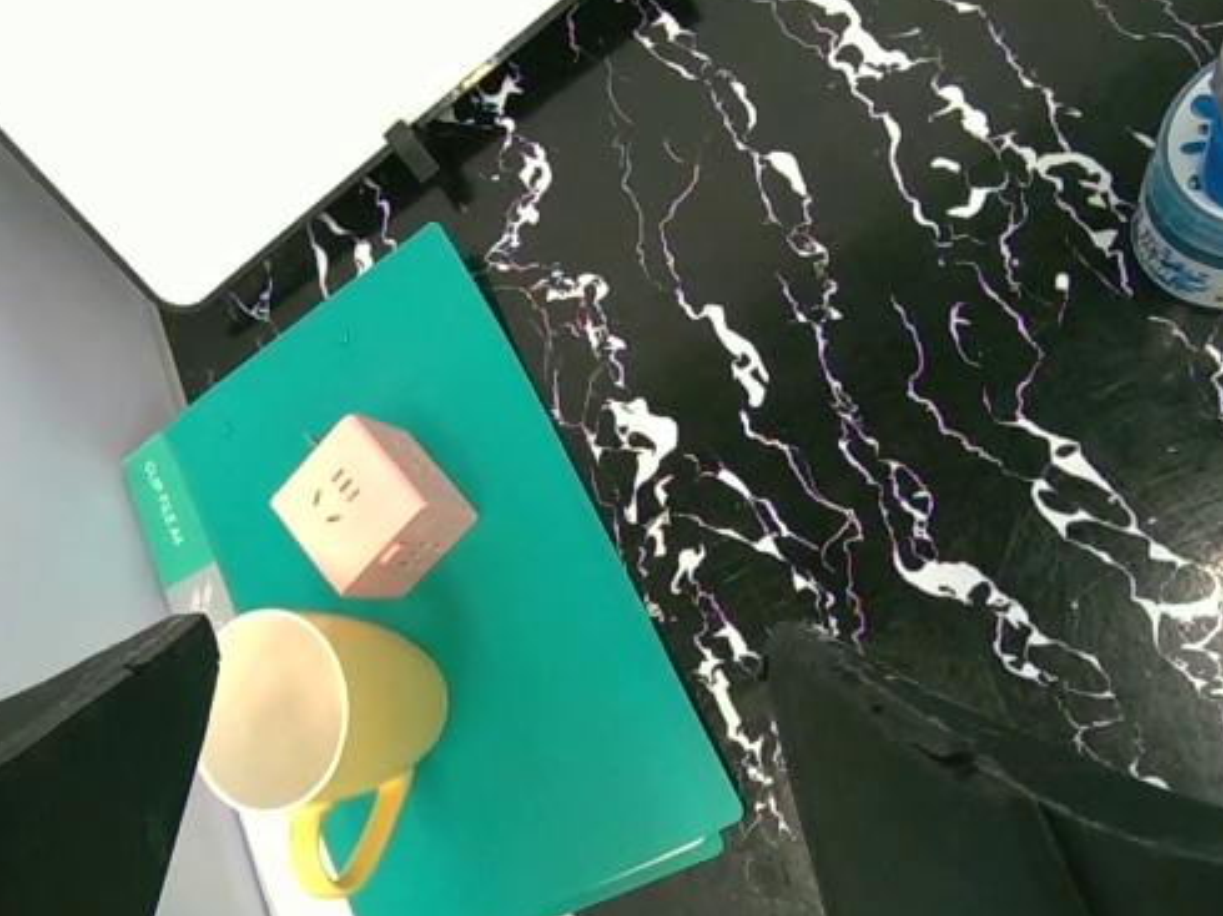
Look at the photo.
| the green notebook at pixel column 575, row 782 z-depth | 430 mm |
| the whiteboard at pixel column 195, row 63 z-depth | 483 mm |
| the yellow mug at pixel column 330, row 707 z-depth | 408 mm |
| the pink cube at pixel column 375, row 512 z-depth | 428 mm |
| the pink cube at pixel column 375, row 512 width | 78 mm |
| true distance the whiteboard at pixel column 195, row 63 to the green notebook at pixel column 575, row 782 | 394 mm |
